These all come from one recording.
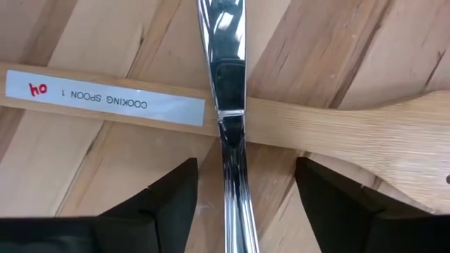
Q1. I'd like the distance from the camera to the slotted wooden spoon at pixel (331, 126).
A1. 4.0 inches

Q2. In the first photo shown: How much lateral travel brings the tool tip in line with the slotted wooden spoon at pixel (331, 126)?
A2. 1.4 inches to the right

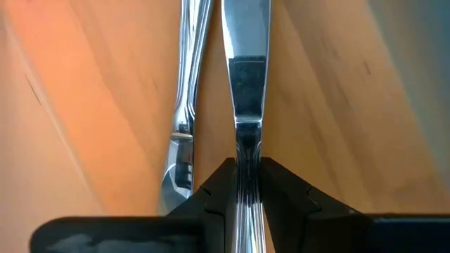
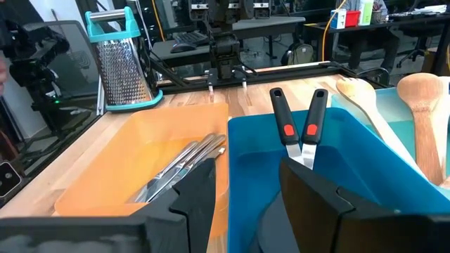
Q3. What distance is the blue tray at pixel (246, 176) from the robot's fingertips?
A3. 9.5 inches

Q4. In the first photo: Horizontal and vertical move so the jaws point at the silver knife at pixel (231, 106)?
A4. 0.4 inches to the left, then 1.2 inches up

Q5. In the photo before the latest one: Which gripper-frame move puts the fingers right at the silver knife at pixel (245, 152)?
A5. 0.1 inches to the left, then 0.3 inches up, then 0.1 inches back

